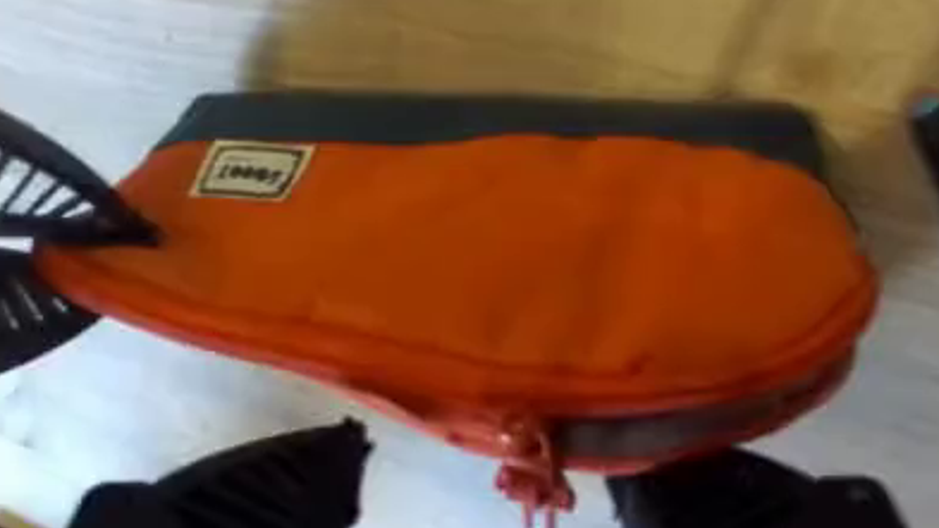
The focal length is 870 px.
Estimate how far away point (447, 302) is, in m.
0.193
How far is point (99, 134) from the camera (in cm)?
34.3
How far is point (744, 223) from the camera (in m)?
0.191
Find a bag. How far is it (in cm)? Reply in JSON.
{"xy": [567, 273], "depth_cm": 19.0}
